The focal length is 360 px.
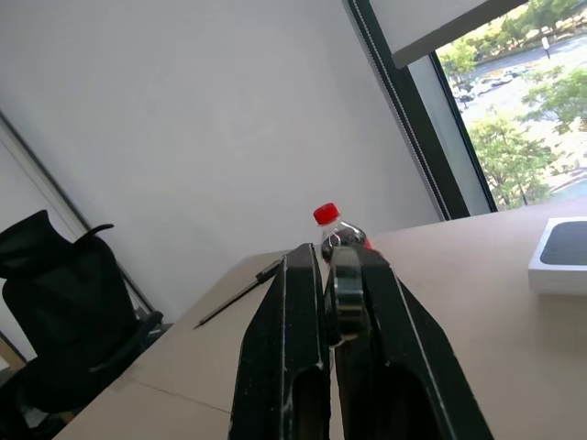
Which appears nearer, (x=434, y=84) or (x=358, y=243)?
(x=358, y=243)

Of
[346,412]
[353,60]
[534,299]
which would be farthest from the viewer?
[353,60]

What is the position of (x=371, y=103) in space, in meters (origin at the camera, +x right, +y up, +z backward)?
(0.192, 0.271, -0.840)

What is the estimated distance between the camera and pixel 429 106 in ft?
2.636

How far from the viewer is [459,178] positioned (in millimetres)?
862

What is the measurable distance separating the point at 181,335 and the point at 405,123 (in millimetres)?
665

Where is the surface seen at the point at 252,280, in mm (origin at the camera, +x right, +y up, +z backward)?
(-79, -132, -792)

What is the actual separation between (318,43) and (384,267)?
2.794 feet

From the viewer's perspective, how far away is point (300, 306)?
2.71 inches

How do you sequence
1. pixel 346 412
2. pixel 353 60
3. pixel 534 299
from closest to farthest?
pixel 346 412, pixel 534 299, pixel 353 60

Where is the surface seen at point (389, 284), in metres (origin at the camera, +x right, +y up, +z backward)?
(0.021, -0.013, -0.074)

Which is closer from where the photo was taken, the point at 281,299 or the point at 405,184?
the point at 281,299

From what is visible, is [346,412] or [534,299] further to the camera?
[534,299]

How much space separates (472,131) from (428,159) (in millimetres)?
370

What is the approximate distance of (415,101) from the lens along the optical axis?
781 millimetres

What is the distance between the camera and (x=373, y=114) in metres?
0.850

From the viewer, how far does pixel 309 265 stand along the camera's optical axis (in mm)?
81

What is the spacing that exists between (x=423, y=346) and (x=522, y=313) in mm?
355

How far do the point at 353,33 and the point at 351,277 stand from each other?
84.2cm

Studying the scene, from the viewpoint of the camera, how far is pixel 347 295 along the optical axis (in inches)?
2.70

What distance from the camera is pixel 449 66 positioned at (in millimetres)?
980

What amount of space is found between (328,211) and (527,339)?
23.5 cm

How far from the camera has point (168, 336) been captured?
2.493 feet
